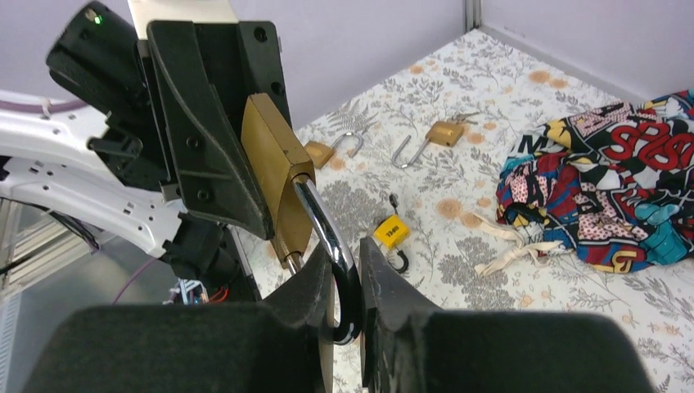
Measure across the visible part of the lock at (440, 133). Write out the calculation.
True size ≈ 6.1 cm
Endpoints: (428, 132), (462, 135)
Apparent size = √((462 - 428)² + (135 - 132)²) = 34 px
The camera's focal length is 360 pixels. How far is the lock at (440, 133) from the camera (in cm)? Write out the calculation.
Depth = focal length × true size / apparent size = 360 × 6.1 / 34 = 64.6 cm
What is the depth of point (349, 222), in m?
0.613
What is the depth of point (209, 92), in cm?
17.5
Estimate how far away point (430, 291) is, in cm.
50.4
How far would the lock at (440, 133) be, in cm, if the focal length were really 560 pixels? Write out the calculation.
Depth = focal length × true size / apparent size = 560 × 6.1 / 34 = 100.5 cm
